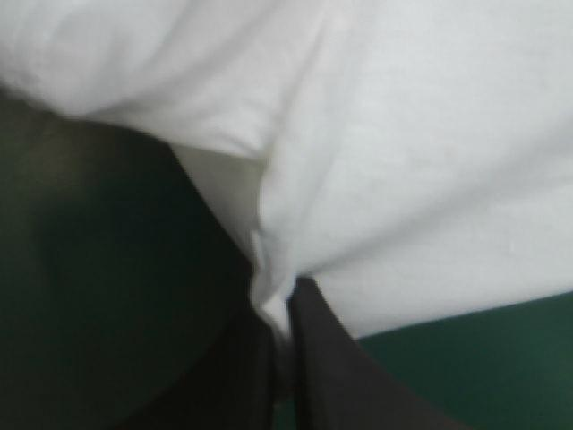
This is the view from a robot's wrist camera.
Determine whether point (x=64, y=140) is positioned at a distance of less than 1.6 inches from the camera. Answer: no
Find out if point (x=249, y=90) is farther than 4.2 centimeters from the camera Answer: yes
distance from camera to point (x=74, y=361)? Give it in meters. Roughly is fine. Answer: 0.12 meters from the camera.
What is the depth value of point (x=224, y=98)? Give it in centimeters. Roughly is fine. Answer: About 10 centimeters.
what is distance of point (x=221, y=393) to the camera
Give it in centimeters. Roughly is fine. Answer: Maybe 7 centimeters.
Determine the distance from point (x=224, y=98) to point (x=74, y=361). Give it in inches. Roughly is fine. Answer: That's roughly 3 inches.
